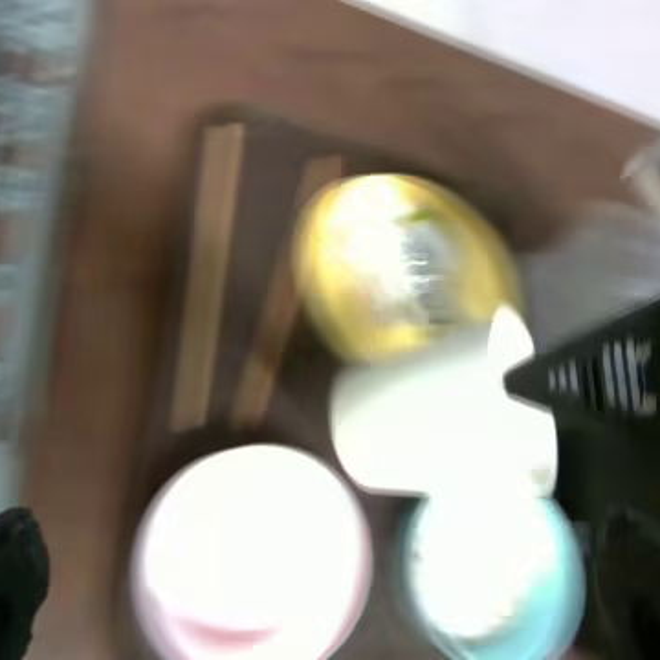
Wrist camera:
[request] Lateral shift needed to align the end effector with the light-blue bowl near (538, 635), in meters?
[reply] right by 0.143
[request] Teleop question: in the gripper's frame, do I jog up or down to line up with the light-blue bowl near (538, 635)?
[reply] down
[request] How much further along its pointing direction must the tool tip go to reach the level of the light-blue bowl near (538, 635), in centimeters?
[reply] 18.5
